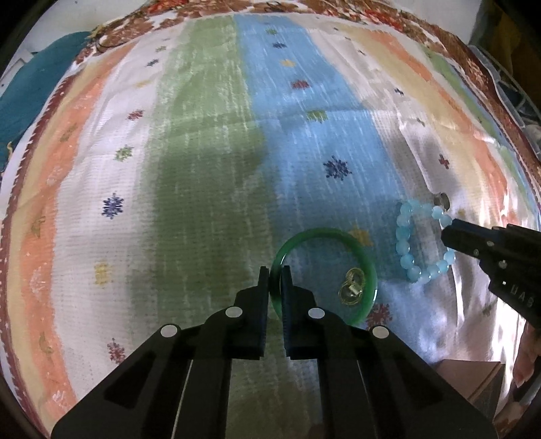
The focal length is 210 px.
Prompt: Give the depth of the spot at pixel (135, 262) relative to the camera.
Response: Close to 4.7 in.

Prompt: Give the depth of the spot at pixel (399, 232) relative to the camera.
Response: Close to 5.6 in.

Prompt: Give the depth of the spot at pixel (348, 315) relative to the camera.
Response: Close to 4.8 in.

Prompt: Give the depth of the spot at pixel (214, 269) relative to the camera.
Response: Close to 5.0 in.

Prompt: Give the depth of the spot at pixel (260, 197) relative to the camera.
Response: Close to 5.8 in.

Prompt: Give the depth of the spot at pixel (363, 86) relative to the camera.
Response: Close to 7.8 in.

